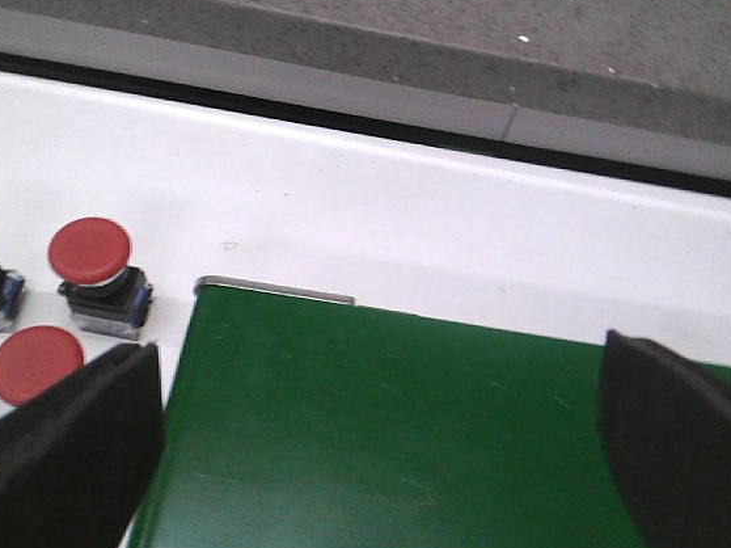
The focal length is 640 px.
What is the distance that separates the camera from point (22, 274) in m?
0.388

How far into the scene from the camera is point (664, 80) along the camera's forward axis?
16.06 inches

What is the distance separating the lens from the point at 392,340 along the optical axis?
0.320 m

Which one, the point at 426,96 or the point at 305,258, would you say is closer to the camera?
the point at 305,258

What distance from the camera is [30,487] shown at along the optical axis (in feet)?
0.226

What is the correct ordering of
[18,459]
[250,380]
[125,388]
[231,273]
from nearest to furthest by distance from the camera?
[18,459]
[125,388]
[250,380]
[231,273]

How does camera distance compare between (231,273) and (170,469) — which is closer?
(170,469)

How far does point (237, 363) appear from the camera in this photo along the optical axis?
0.305 m

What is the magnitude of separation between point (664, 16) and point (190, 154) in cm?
35.0

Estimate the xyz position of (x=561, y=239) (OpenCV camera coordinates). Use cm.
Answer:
(13.9, -2.5, 45.3)

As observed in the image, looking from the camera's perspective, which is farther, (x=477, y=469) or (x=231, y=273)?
(x=231, y=273)

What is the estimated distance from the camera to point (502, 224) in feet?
1.486

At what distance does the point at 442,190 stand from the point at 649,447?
381mm

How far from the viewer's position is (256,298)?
0.321 meters

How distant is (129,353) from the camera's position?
9.5 centimetres

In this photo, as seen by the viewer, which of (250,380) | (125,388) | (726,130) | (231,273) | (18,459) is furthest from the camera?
(726,130)

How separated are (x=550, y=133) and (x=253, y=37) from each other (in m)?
0.223

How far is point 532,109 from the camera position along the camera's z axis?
0.443 metres

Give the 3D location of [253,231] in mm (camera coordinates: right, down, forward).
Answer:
(-74, -28, 423)

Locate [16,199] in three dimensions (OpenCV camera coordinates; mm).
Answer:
(-221, -47, 413)

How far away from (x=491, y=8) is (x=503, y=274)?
0.180 m

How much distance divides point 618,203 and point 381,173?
18.0 centimetres

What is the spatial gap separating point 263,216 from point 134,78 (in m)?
0.157
